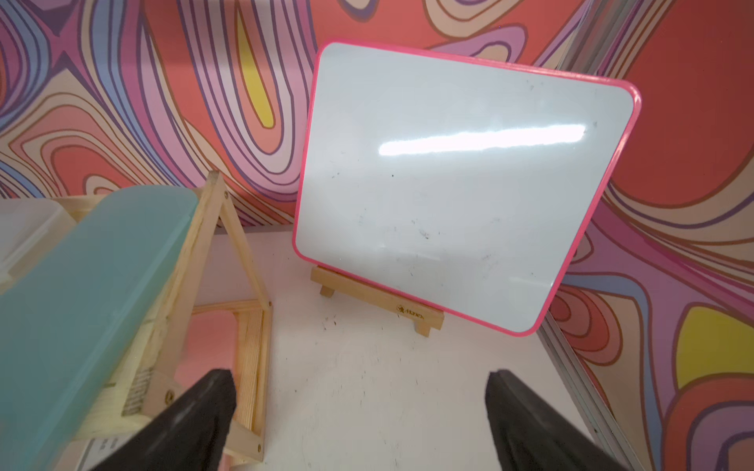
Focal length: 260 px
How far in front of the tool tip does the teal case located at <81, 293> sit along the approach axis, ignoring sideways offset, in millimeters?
58 mm
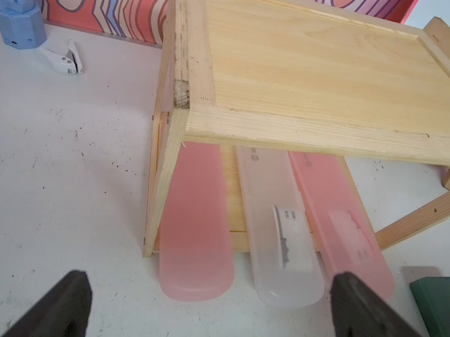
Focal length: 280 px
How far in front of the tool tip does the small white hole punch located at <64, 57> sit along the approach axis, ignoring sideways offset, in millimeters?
358 mm
